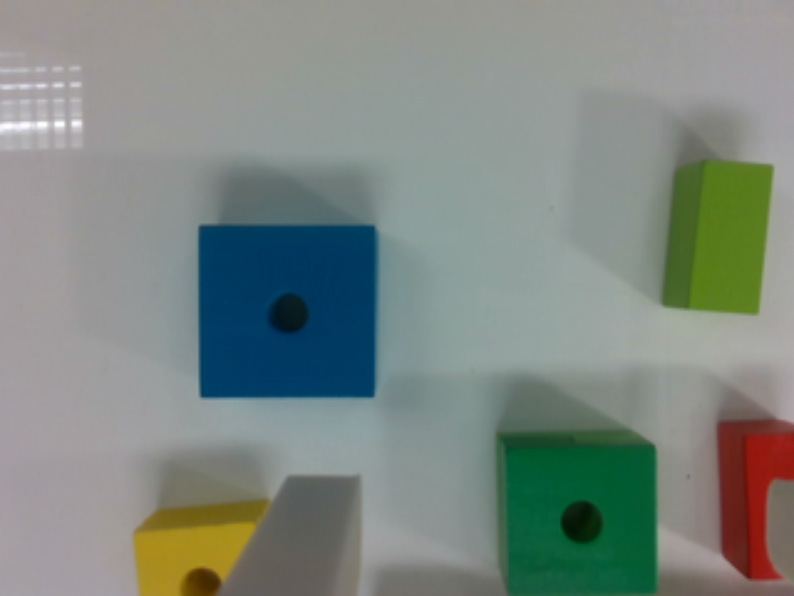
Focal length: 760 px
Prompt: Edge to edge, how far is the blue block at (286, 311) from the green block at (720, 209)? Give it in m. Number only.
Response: 0.122

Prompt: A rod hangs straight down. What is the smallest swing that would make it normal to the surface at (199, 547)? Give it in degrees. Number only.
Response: 2

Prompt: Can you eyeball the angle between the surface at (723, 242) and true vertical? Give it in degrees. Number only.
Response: 88

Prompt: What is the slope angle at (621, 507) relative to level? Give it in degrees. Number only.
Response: 2

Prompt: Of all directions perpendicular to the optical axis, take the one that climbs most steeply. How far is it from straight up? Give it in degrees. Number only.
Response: 87

